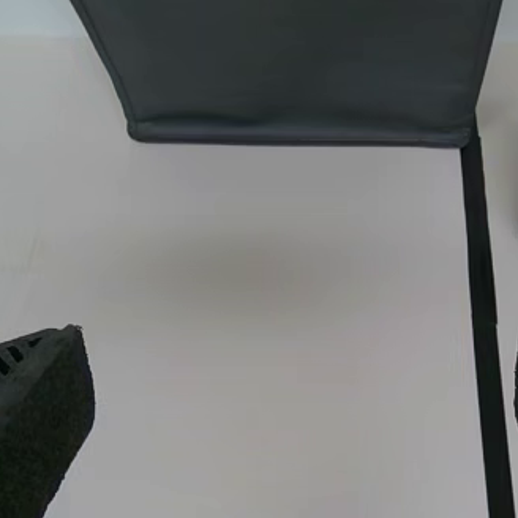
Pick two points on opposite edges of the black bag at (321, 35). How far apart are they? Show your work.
Physical span ≈ 29.3 cm
Endpoints: (90, 35), (491, 35)
Span in the image = 491 - 90 = 401 px
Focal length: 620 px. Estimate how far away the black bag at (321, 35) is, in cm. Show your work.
Depth = focal length · physical span / span in the image = 620 · 29.3 / 401 = 45.3 cm
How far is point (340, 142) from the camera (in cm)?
54.0
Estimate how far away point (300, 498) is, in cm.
41.7
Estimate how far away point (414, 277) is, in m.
0.490
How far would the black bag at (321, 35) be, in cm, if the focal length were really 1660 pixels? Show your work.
Depth = focal length · physical span / span in the image = 1660 · 29.3 / 401 = 121.3 cm
